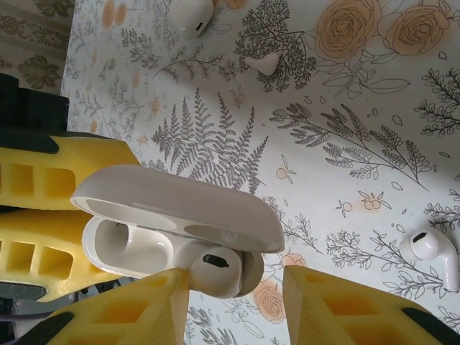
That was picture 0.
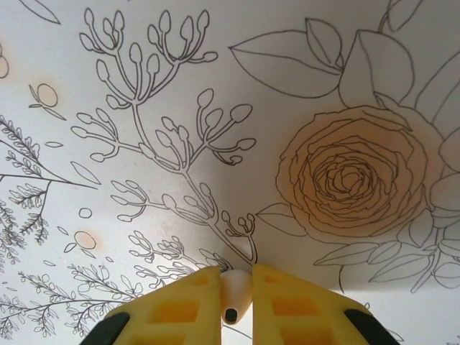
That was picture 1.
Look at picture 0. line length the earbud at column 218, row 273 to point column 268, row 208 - 2.4 centimetres
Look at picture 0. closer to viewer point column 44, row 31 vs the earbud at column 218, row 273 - the earbud at column 218, row 273
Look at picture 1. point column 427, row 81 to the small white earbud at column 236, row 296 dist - 7.7 centimetres
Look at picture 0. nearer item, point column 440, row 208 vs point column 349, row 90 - point column 440, row 208
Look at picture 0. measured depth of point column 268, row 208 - 8.0 centimetres
